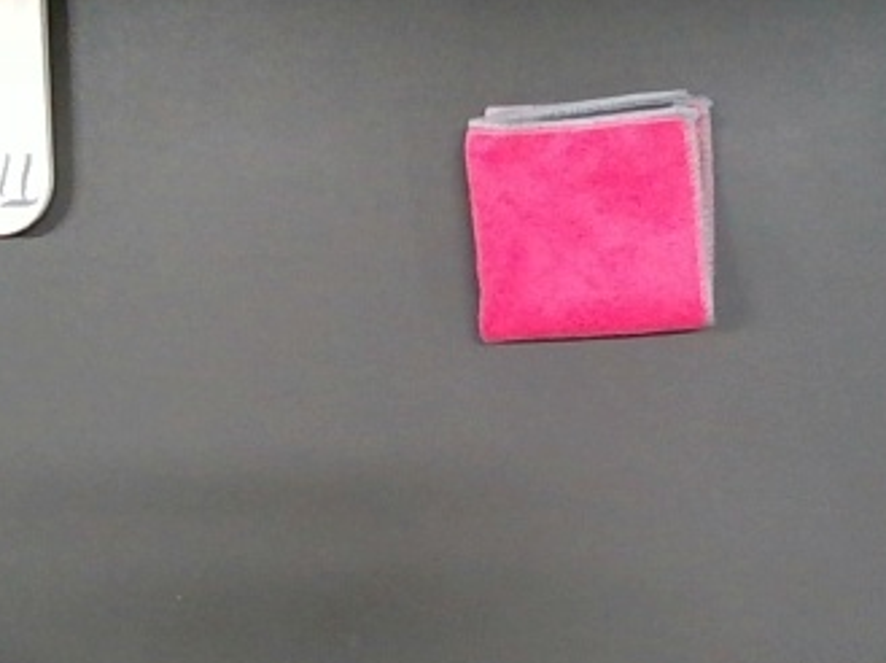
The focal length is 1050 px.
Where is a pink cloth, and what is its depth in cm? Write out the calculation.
Position in the image: (588, 203)
Opposite edges: (474, 229), (710, 210)
Apparent span = sqrt((710 - 474)^2 + (229 - 210)^2) = 237 px
Real span: about 12.1 cm
Distance = focal length * real span / apparent span = 1050 * 12.1 / 237 = 53.6 cm
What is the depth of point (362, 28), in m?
0.56
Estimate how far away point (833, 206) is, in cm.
52.8
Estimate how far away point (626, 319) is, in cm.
54.1
